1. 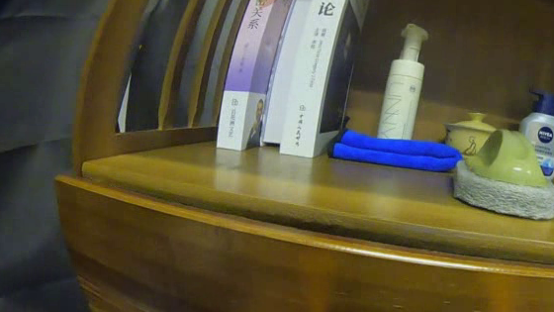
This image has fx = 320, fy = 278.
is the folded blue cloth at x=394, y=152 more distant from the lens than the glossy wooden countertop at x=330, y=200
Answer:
yes
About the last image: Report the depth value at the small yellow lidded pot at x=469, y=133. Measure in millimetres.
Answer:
340 millimetres
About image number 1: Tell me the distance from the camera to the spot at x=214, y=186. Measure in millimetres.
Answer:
175 millimetres
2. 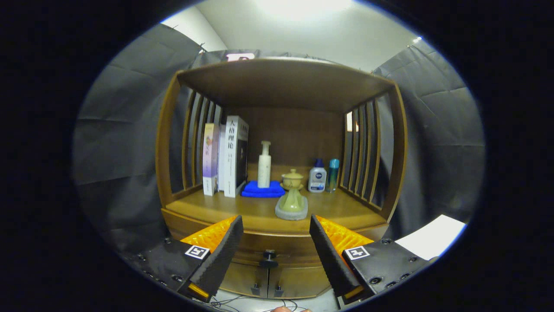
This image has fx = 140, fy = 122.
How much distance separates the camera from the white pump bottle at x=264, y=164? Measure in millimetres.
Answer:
478 millimetres
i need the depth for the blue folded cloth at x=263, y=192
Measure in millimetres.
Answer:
417 millimetres
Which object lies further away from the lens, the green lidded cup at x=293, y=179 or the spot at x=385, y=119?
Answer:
the spot at x=385, y=119
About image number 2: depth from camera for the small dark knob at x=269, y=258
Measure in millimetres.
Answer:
215 millimetres
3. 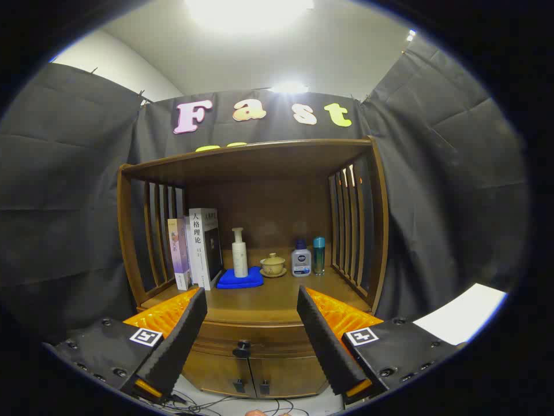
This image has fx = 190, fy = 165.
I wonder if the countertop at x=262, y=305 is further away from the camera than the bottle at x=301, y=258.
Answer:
no
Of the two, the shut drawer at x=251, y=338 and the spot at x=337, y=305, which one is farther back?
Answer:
the shut drawer at x=251, y=338
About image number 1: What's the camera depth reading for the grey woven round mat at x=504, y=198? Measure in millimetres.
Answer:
151 millimetres
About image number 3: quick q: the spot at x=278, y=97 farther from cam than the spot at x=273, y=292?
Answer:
yes
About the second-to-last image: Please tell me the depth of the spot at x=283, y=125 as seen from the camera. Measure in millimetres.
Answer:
578 millimetres
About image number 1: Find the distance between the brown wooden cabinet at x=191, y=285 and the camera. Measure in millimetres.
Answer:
152 millimetres
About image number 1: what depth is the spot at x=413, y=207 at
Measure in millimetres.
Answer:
158 millimetres
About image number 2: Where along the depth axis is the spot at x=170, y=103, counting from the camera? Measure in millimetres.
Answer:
228 millimetres
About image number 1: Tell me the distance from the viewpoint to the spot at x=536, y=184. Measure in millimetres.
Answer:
148 millimetres
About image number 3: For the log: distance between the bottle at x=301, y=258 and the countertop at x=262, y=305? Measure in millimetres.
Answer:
225 millimetres
